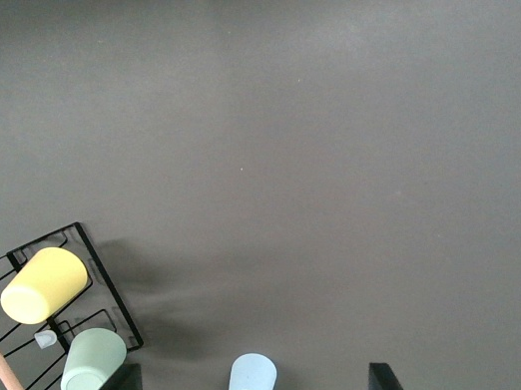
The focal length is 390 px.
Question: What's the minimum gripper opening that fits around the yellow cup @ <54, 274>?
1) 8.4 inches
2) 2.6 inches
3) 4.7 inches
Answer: 2

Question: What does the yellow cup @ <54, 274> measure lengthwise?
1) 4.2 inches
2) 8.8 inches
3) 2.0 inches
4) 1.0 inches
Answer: 1

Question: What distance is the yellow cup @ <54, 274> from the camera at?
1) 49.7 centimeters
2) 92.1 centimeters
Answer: 1

